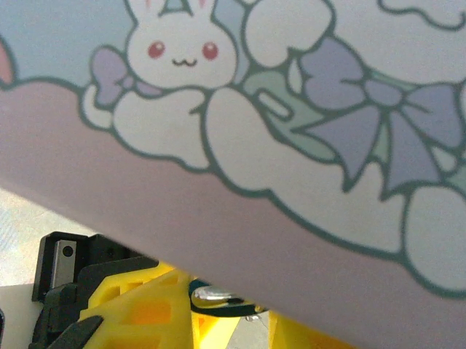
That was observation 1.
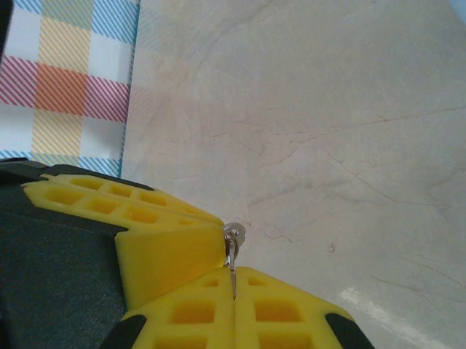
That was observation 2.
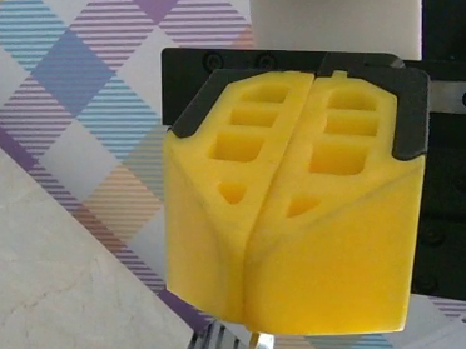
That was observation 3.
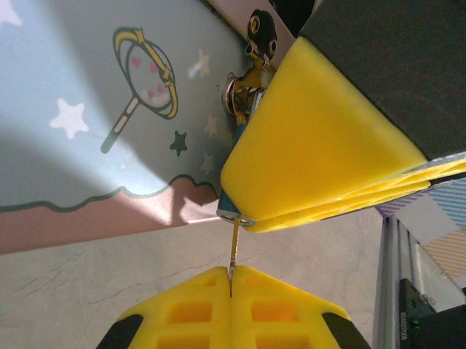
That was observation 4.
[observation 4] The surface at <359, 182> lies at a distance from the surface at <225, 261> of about 17.6 cm.
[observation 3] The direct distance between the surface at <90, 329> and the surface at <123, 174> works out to 26.1 cm.
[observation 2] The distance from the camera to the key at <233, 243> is 10.2 cm.
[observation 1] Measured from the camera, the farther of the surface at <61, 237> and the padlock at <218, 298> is the surface at <61, 237>.
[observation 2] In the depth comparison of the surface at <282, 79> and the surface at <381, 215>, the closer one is the surface at <381, 215>.
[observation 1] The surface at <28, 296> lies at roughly 14.1 cm from the camera.
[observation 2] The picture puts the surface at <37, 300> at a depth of 7.2 cm.
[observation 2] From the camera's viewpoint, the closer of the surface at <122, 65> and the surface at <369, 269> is the surface at <369, 269>.
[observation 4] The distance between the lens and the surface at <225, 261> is 21.9 cm.
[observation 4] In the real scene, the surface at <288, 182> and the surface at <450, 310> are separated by 36.7 cm, point to point.
